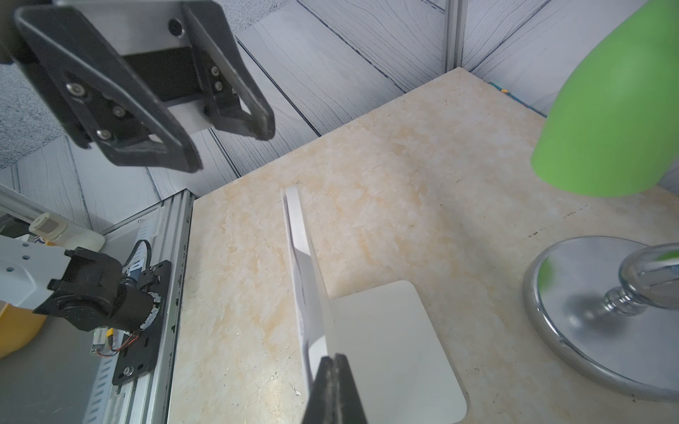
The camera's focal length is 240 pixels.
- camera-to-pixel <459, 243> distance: 12.9 inches
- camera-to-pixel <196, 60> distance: 5.5 inches
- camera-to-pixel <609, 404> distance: 8.3 inches
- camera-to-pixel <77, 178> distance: 20.3 inches
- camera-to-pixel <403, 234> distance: 14.2 inches
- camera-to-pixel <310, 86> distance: 20.4 inches
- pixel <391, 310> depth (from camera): 12.0 inches
